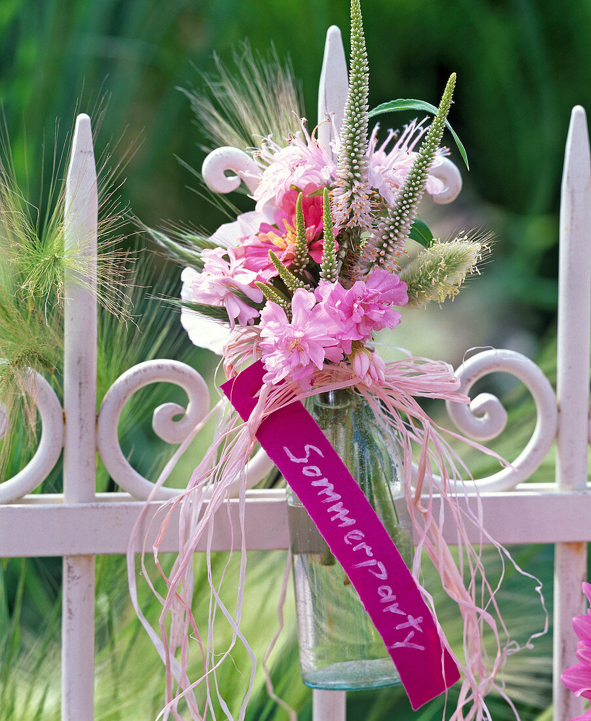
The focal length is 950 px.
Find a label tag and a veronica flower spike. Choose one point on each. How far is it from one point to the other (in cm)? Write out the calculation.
Label tag: at (351, 539), depth ~ 45.2 cm
Veronica flower spike: at (406, 196), depth ~ 44.6 cm
Gap in the image plane ~ 16.4 cm
Depth gap = 45.2 - 44.6 = 0.6 cm
Total distance = sqrt(gap in the image plane**2 + depth gap**2) = sqrt(16.4**2 + 0.6**2) = 16.4 cm
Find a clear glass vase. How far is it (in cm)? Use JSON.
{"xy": [323, 575], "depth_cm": 48.1}
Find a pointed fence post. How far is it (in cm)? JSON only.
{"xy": [332, 87], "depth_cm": 53.0}
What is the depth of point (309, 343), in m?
0.430
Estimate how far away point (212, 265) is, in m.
0.462
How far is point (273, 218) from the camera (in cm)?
48.4
